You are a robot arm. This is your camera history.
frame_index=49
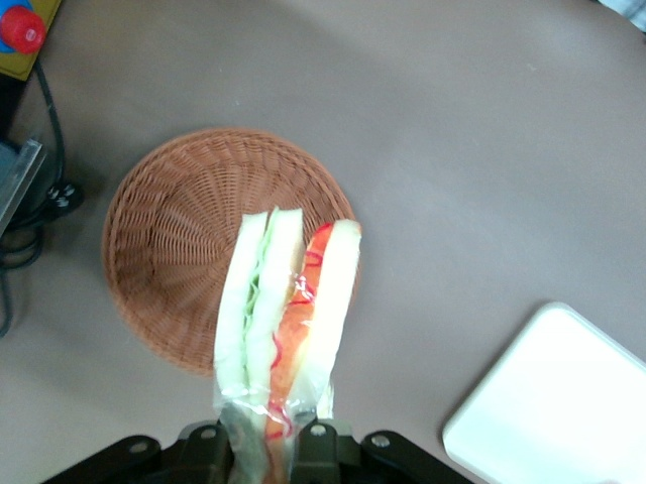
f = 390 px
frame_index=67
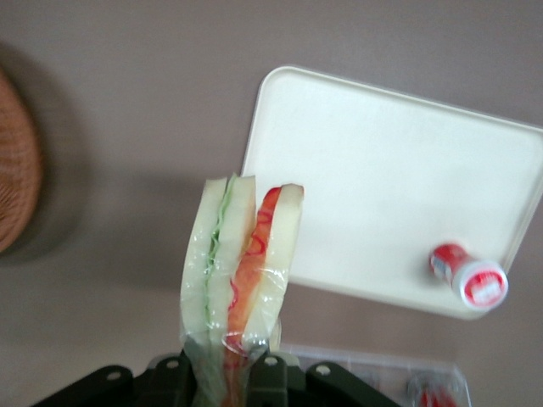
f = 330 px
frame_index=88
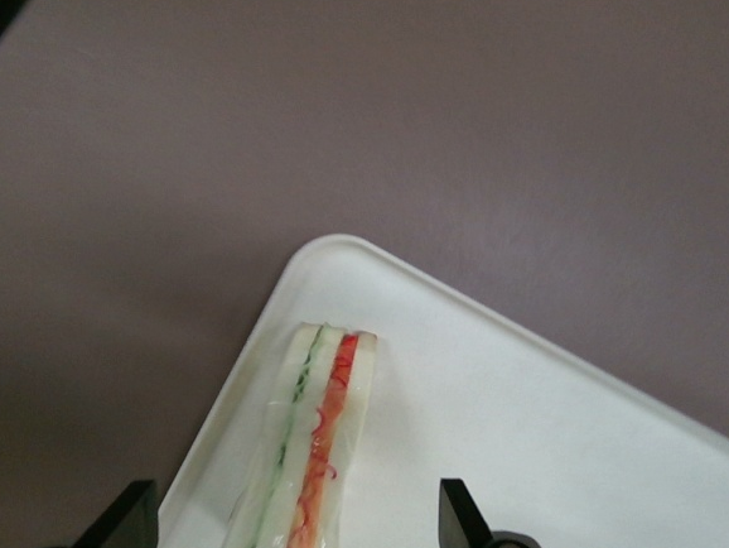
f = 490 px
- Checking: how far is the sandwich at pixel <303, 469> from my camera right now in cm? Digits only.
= 25.7
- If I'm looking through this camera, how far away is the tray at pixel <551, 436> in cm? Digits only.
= 29.1
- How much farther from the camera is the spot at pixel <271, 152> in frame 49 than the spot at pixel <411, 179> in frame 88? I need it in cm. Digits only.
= 14.3
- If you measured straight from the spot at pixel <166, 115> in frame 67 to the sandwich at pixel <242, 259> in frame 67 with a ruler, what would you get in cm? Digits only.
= 32.9
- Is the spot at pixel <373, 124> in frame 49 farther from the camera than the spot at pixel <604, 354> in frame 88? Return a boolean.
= True
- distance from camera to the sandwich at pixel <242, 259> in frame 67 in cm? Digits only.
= 13.4
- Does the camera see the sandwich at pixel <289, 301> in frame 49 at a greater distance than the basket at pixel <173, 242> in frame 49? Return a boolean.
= False
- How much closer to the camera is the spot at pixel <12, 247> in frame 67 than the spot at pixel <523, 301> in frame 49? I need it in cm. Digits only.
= 8.0
